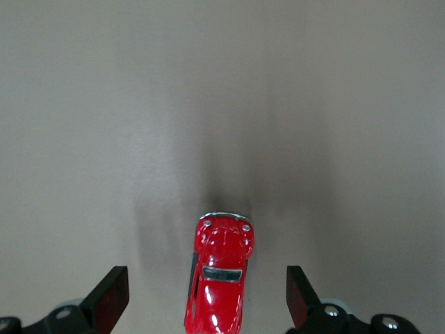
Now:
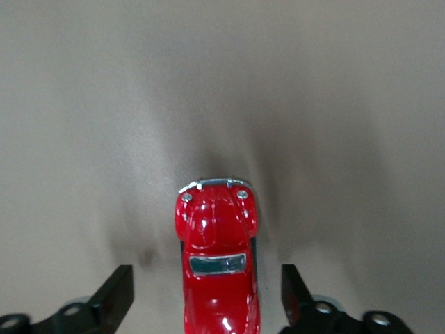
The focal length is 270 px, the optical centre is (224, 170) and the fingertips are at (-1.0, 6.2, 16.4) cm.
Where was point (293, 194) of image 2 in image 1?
[276, 228]
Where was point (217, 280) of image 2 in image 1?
[219, 286]
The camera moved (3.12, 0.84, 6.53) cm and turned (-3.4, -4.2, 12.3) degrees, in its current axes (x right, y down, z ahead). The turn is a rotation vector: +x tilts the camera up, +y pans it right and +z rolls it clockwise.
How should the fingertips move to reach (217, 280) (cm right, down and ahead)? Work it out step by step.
Same point in image 1: (219, 286)
Lens distortion: small
Corrected for the turn = (219, 286) rotated by (3.4, 4.2, -12.3) degrees = (261, 264)
Shift in x = 261 - 217 = 44 px
Pixels from centre = 261 - 224 = 37 px
Depth = (focal length * move right - pixels from centre * move ahead) / shift = (270 * 3.12 - 37 * 6.53) / 44 = (842.4 - 241.61) / 44 = 600.79 / 44 = 13.7 cm
Right of the camera = (x - centre x) * depth / focal length = (217 - 224) * 13.7 / 270 = -0.4 cm
Down from the camera = (y - centre y) * depth / focal length = (280 - 170) * 13.7 / 270 = 5.6 cm
From the fingertips = (right, down, depth) - fingertips = (-0.4, 5.6, 13.7) - (-1.0, 6.2, 16.4) = (0.6, -0.6, -2.7) cm
Between the fingers? maybe
